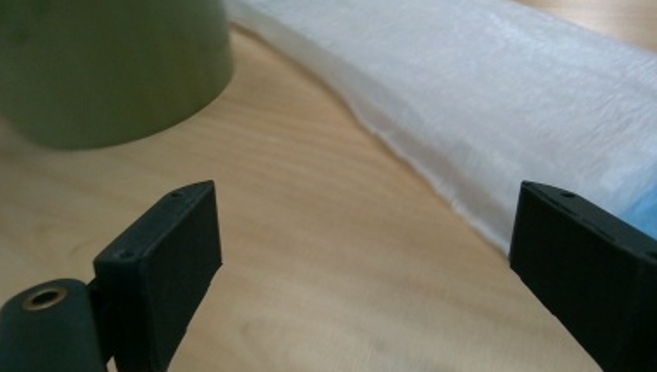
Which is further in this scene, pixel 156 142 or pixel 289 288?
pixel 156 142

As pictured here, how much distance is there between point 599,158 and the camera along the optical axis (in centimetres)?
19.6

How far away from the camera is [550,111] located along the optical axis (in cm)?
22.5

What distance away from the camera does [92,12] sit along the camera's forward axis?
0.589 feet

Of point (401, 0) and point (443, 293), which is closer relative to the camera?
point (443, 293)

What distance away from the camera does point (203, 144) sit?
229mm

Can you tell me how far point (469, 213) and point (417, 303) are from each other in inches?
2.15

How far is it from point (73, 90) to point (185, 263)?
0.18m

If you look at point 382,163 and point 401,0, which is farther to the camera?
point 401,0

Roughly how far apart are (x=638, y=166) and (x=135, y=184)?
0.27 metres

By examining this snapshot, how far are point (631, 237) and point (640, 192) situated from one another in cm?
14.3

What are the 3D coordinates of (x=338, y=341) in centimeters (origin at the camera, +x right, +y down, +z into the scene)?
(0.4, 5.8, 14.0)

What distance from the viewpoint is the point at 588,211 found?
80 mm

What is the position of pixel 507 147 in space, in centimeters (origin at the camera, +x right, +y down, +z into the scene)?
(9.8, -2.1, 20.4)

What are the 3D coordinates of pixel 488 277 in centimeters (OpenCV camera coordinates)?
(6.6, 3.8, 15.4)

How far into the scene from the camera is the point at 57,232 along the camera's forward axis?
7.38 inches

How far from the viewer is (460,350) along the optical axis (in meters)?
0.14

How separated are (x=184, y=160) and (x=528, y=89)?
221mm

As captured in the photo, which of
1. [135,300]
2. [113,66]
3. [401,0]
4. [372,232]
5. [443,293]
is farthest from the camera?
[401,0]

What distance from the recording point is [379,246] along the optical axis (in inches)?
6.63

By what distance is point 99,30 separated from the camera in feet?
0.61

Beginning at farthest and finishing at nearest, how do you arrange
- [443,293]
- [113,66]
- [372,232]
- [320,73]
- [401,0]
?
1. [401,0]
2. [320,73]
3. [113,66]
4. [372,232]
5. [443,293]
